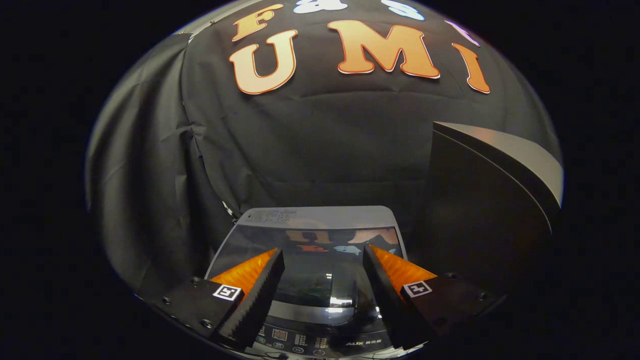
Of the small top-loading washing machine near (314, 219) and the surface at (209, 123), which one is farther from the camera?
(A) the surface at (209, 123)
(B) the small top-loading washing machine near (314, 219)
(A) the surface at (209, 123)
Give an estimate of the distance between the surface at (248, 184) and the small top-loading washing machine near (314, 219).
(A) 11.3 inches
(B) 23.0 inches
(B) 23.0 inches
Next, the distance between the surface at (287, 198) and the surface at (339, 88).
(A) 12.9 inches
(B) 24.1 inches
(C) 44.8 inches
(B) 24.1 inches
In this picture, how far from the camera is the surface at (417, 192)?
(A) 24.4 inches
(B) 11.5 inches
(A) 24.4 inches
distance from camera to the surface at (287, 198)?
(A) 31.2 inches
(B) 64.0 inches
(A) 31.2 inches
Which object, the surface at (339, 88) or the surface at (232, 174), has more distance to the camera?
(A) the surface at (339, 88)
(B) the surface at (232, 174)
(B) the surface at (232, 174)
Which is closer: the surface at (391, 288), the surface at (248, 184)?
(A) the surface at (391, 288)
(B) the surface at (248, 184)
(A) the surface at (391, 288)
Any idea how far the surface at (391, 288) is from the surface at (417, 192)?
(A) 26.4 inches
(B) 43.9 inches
(A) 26.4 inches
